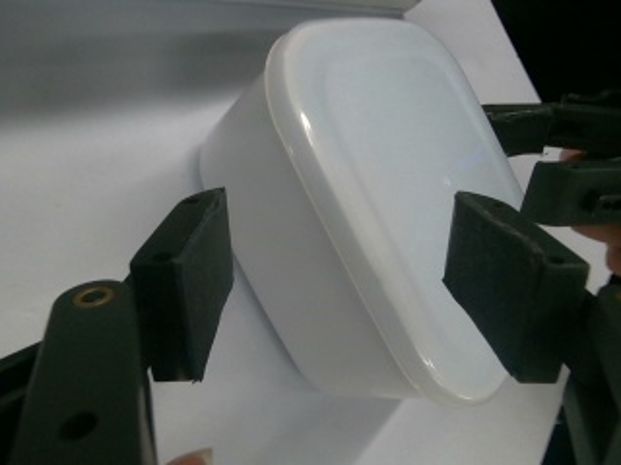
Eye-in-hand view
<question>does the camera sit more than 8 inches from the spot at <369, 349></question>
<answer>No</answer>
<question>camera to the white lidded container @ <367, 194> distance pls
[inches]</question>
<answer>4.5</answer>
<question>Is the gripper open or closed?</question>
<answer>It is open.</answer>
<question>Give the range difference of the spot at <408, 49> relative to the spot at <410, 221>. [inches]</question>
<answer>1.3</answer>
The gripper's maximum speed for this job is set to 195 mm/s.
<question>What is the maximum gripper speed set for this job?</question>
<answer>195 mm/s</answer>
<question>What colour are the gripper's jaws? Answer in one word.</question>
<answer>Black</answer>
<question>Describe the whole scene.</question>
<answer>A white container with a rounded lid sits tilted on a pale surface, between the dark jaws of a gripper. Parts of a person's fingers show at the right and bottom edges, and the top right corner is dark.</answer>
